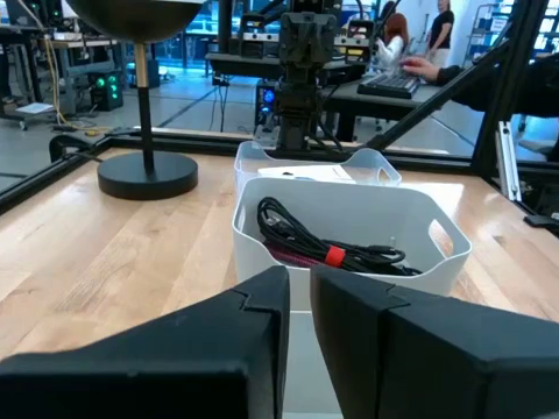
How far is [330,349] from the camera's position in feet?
0.286

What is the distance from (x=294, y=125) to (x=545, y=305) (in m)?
0.481

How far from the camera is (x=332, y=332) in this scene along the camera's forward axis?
3.33 inches

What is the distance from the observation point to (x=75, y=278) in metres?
0.361

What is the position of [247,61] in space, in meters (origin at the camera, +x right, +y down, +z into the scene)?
(-0.108, -0.493, 1.251)

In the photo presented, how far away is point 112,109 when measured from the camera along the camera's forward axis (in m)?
4.495

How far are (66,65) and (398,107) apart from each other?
393.6 cm

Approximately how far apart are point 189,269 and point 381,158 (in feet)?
0.963

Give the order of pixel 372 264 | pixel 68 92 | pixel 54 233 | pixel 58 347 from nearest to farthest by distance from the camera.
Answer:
pixel 58 347 < pixel 372 264 < pixel 54 233 < pixel 68 92

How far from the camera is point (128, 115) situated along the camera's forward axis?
4.245 metres

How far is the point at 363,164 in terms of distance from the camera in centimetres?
55.5

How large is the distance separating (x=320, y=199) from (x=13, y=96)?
4580mm

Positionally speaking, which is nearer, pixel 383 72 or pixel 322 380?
pixel 322 380

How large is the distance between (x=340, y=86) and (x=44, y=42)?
349.3 centimetres

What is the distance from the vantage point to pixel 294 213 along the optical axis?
43.3 centimetres

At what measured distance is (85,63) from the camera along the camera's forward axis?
4261 millimetres

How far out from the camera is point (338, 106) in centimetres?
117.5

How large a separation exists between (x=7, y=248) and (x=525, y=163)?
890 mm

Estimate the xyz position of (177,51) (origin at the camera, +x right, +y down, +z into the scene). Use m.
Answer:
(-1.248, -1.926, 4.545)

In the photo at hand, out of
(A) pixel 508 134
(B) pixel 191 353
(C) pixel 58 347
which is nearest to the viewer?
(B) pixel 191 353

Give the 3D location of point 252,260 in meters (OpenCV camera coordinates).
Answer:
(-0.023, 0.042, 0.308)

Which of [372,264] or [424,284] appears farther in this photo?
[372,264]

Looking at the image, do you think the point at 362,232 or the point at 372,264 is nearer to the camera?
the point at 372,264
